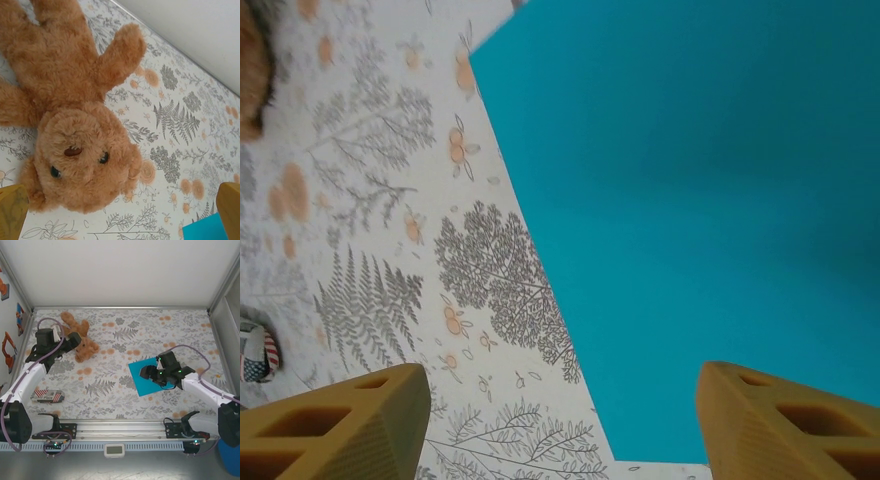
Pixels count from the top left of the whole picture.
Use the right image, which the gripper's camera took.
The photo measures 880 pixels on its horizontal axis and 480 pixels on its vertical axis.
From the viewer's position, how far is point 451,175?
20.2cm

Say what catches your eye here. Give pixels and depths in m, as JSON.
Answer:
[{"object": "sheet", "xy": [690, 200], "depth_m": 0.136}]

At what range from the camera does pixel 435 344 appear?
0.237 metres

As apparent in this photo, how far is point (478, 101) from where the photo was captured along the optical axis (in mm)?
183

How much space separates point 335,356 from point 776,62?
1.176 feet

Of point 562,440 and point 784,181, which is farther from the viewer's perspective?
point 562,440

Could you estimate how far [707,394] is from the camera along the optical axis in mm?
89

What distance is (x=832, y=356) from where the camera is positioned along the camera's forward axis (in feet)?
0.392

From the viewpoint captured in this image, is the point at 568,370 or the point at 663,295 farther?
the point at 568,370

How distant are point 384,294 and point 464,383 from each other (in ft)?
0.277

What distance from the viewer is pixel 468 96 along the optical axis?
186 millimetres

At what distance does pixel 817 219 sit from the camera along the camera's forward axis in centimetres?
11.6

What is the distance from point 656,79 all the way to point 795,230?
6.7cm

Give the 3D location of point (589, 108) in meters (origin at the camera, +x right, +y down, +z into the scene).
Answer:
(0.011, -0.050, 0.151)

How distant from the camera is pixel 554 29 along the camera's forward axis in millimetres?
153

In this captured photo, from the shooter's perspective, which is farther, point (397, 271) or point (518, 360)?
point (397, 271)

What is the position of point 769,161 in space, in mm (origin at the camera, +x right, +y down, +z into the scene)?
(64, -24, 120)

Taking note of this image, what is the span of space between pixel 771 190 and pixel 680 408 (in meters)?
0.088
